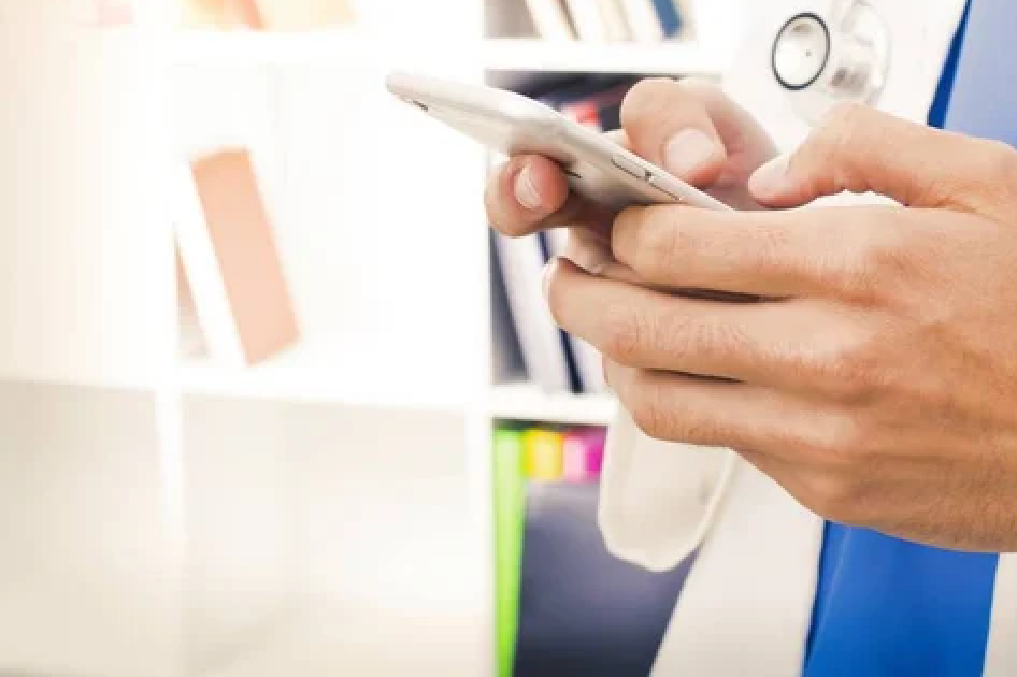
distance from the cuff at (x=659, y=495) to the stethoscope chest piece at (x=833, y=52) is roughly 7.7 inches
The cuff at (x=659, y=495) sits 27.9 inches from the camera.
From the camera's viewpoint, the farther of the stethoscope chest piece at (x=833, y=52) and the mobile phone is the stethoscope chest piece.
